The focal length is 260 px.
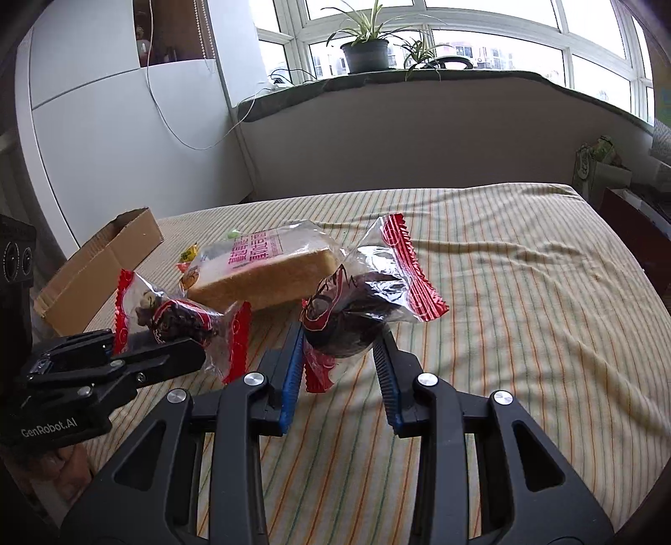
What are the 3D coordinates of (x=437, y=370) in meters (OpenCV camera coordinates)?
(0.056, 0.059, 0.128)

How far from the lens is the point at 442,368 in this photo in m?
0.129

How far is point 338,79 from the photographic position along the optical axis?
568 millimetres

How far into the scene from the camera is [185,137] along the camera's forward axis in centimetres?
54.9

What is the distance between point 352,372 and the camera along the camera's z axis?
139mm

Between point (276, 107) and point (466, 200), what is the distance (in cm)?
64.3

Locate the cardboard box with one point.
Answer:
(101,268)

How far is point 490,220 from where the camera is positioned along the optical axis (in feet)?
0.765

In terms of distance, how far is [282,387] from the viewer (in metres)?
0.073

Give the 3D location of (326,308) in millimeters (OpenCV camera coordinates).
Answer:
(-4, 19, 114)

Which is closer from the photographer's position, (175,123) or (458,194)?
(458,194)

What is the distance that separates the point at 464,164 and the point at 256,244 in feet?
2.145

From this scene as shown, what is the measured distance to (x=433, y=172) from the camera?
66.1 centimetres

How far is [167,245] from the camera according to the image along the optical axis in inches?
13.46

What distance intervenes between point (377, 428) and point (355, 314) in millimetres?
63

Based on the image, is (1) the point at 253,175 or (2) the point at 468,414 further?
(1) the point at 253,175

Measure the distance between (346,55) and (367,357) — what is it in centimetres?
81.3

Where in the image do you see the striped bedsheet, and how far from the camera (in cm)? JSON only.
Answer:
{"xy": [524, 293], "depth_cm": 15.4}

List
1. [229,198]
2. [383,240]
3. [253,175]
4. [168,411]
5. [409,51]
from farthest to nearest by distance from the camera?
[253,175] → [229,198] → [409,51] → [383,240] → [168,411]
